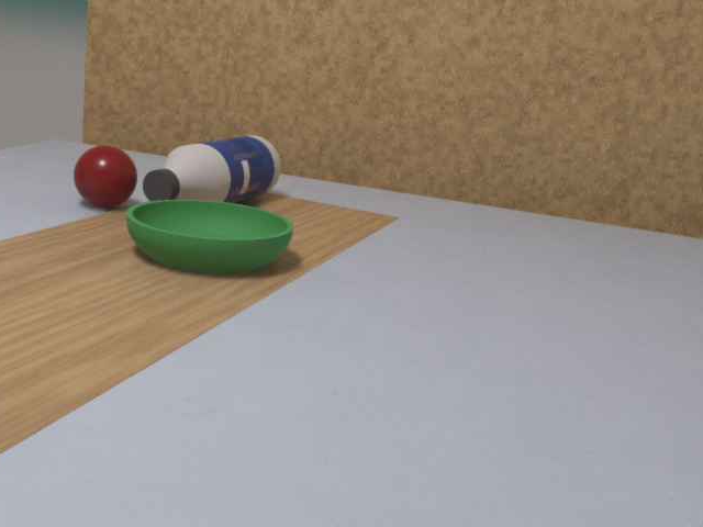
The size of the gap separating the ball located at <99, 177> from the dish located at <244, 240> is 7.9 cm.
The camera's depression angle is 15°.
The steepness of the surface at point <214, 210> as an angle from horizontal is 81°.
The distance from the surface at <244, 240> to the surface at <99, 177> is 21.2 cm.
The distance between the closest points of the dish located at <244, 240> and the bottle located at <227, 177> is 3.1 cm.
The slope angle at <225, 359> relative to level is 0°.
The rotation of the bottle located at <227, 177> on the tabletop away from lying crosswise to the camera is 69°.
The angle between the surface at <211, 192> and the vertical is 12°.
